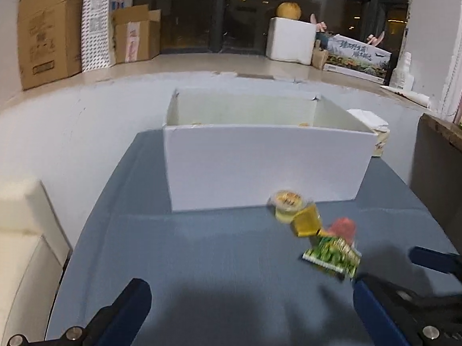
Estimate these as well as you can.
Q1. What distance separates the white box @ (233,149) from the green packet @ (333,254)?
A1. 16 cm or so.

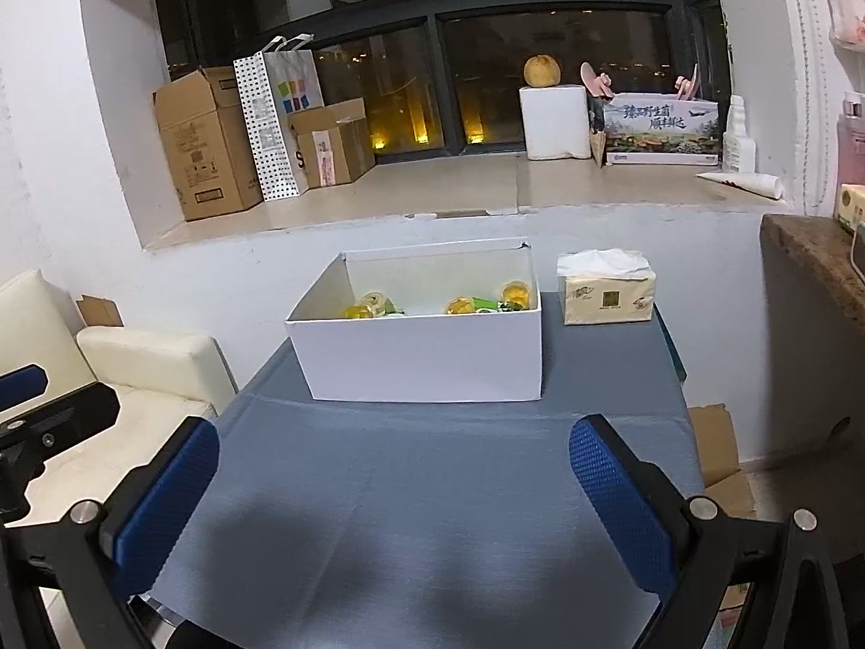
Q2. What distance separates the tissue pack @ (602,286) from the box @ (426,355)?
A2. 26 cm or so.

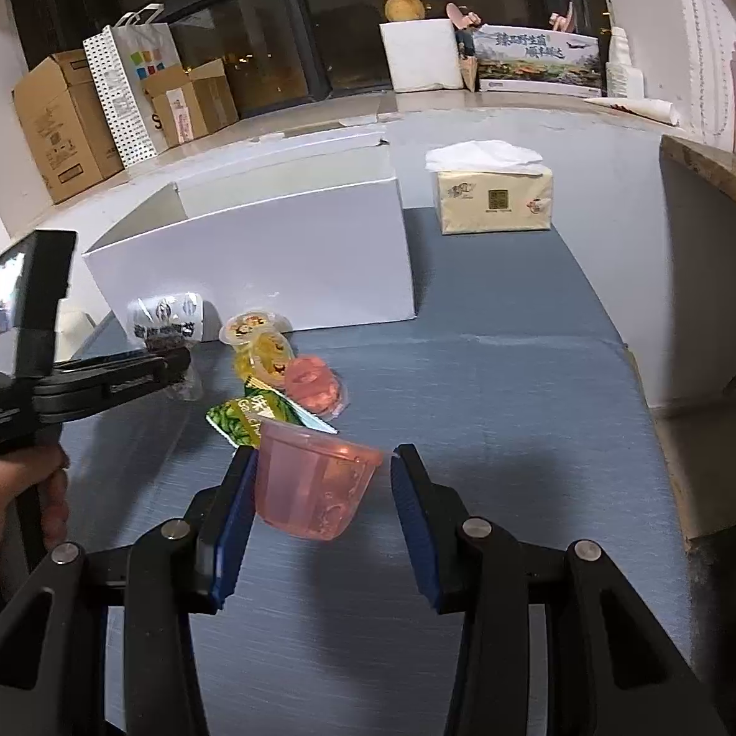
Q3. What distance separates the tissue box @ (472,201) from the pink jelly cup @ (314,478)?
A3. 37 cm or so.

